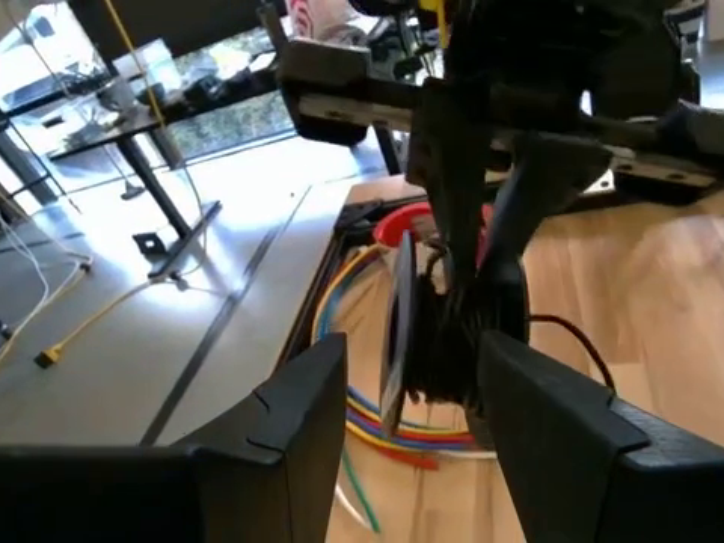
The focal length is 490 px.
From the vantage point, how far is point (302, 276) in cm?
223.7

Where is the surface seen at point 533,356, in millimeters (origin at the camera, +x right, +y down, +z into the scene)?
(31, 15, 88)

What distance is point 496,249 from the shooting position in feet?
0.599

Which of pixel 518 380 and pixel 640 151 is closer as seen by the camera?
pixel 518 380

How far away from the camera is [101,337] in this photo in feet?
7.872

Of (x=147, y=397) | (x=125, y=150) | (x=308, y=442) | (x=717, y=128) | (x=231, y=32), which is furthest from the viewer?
(x=231, y=32)

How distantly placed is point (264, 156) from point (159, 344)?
77.16 inches

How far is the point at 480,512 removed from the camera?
336 mm

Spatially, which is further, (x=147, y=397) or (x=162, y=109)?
(x=162, y=109)

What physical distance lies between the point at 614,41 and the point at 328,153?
325.4 centimetres

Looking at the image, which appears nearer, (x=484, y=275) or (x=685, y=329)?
(x=484, y=275)

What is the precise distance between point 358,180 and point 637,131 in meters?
2.702

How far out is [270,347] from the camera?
6.230 feet

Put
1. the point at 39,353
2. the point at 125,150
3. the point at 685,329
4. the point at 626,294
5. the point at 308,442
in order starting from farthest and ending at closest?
the point at 125,150
the point at 39,353
the point at 626,294
the point at 685,329
the point at 308,442

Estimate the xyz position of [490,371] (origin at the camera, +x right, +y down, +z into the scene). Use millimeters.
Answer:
(25, 19, 94)

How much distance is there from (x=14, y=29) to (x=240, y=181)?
178.4cm

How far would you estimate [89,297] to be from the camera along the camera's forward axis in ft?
9.155

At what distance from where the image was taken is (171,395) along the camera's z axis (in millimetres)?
1858

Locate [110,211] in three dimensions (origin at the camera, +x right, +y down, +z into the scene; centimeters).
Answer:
(-196.8, -46.7, 379.4)

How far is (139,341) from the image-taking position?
2245 millimetres

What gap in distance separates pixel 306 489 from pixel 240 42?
3.493m

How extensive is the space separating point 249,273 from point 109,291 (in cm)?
97.2

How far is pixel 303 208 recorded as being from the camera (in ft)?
9.189
